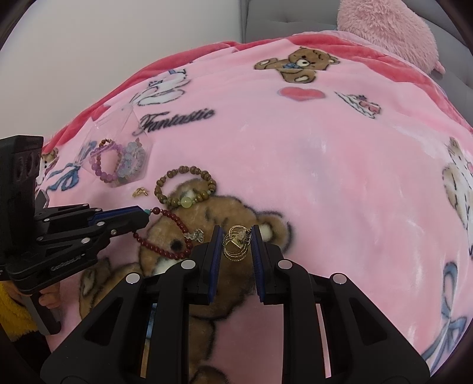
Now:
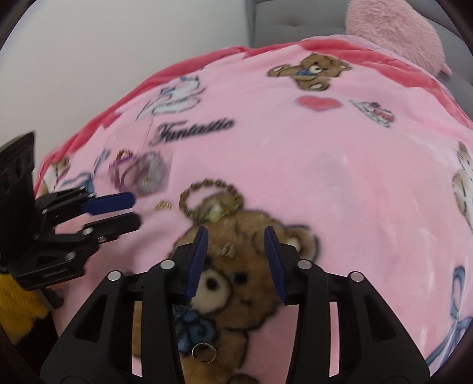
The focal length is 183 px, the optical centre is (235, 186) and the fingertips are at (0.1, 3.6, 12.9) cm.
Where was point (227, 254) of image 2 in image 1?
[196, 240]
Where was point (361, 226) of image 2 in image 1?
[339, 214]
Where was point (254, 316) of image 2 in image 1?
[221, 305]
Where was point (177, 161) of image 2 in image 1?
[157, 149]
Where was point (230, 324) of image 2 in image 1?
[196, 312]
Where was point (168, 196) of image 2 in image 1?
[146, 184]
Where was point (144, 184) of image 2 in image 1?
[124, 172]
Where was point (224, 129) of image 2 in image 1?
[204, 118]
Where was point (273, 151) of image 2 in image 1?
[250, 138]
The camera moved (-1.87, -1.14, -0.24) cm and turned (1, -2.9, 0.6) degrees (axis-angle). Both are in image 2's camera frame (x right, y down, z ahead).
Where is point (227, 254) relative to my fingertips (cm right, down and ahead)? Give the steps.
Same point in image 1: (196, 240)
Lens distortion: small
With the camera's turn undone = (196, 240) rotated by (-1, 2.9, -0.6) degrees = (206, 243)
Disparity in x = 206 - 227 = -21 px
Pixels from centre = 206 - 235 = -29 px
Depth = (focal length · move right - pixels from centre · move ahead) / disparity = (183 · (-1.87) - (-29) · (-0.24)) / (-21) = (-342.21 - 6.96) / (-21) = -349.17 / (-21) = 16.6 cm
Right of the camera ≈ -0.7 cm
Down from the camera ≈ 6.5 cm
Offset = (right, down, depth) - fingertips = (-0.7, 6.5, 16.6) - (0.1, 3.6, 12.9) = (-0.8, 2.9, 3.7) cm
Would closing now pinch that exact spot? no
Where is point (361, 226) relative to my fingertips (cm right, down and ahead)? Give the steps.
Same point in image 1: (339, 214)
Lens distortion: too large to triangulate
Depth ≈ 13.9 cm
Right of the camera ≈ 12.0 cm
Down from the camera ≈ 3.8 cm
Offset = (right, down, depth) - fingertips = (12.0, 3.8, 13.9) - (0.1, 3.6, 12.9) = (11.9, 0.2, 1.0) cm
Would closing now pinch that exact spot? no
